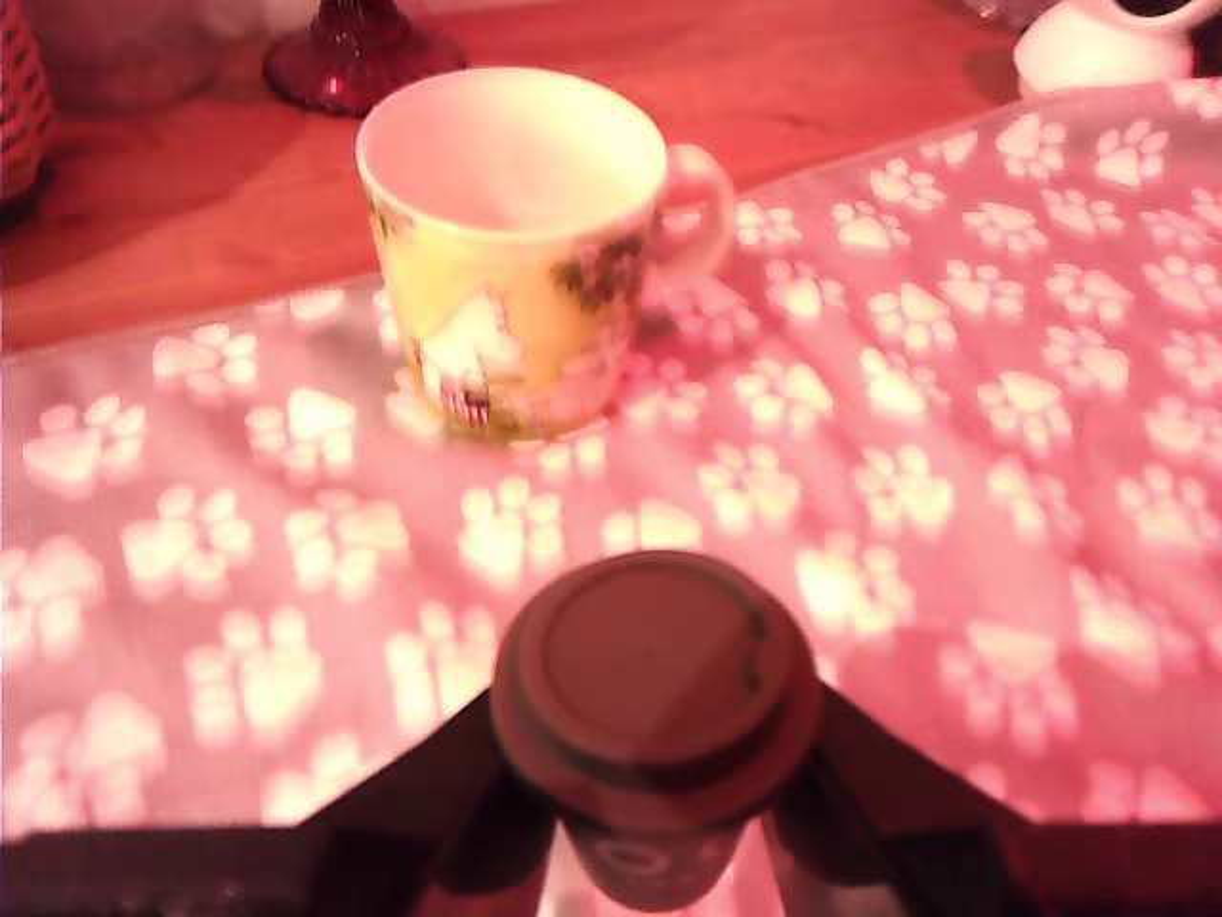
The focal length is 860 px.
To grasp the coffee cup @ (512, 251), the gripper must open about 10.7 centimetres.
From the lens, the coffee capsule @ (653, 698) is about 8.5 centimetres away.
